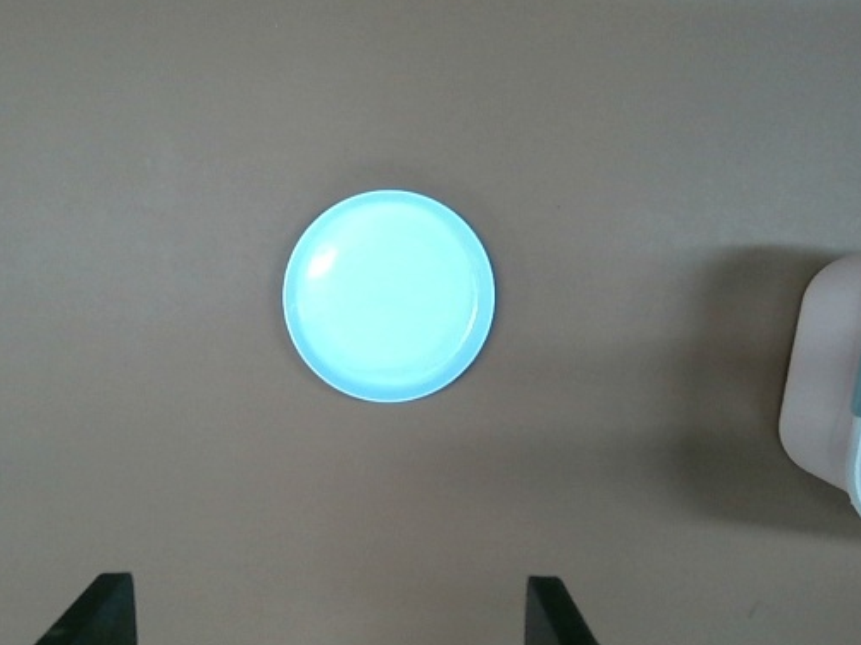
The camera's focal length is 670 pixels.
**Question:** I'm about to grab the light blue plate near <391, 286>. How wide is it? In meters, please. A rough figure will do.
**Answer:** 0.19 meters or so.

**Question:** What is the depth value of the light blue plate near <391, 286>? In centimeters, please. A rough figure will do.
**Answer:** Looks like 59 centimeters.

